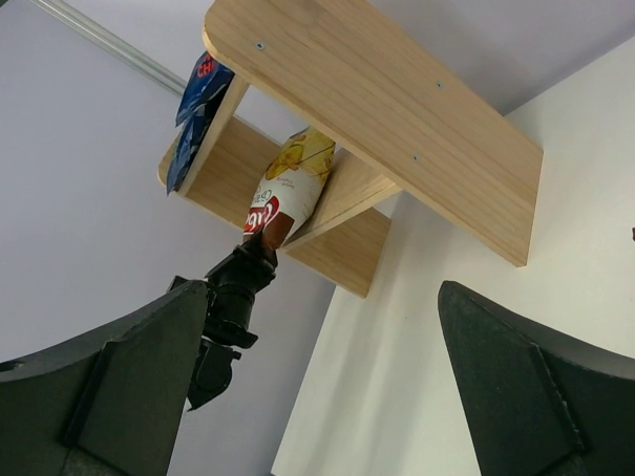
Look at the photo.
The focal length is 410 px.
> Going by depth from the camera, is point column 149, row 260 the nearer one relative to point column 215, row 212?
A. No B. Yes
A
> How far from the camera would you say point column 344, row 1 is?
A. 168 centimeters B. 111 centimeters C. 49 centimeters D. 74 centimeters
C
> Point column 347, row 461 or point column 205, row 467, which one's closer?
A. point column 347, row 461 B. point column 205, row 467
A
